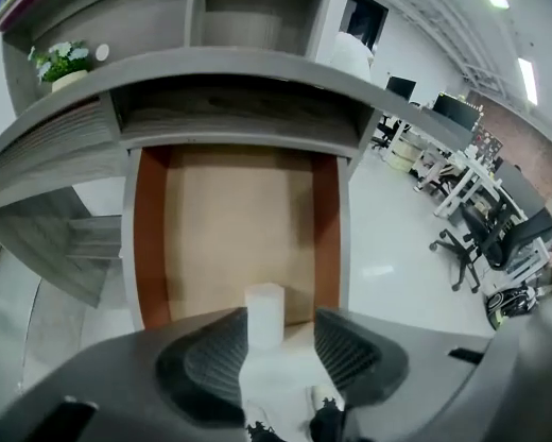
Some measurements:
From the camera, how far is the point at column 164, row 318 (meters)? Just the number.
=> 0.14
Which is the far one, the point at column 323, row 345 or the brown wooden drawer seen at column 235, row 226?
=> brown wooden drawer seen at column 235, row 226
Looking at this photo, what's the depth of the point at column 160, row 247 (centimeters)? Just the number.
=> 15
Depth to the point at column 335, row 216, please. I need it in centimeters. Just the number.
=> 14
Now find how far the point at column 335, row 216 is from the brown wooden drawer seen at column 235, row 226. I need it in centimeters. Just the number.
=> 10
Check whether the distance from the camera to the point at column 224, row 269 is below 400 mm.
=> Yep.
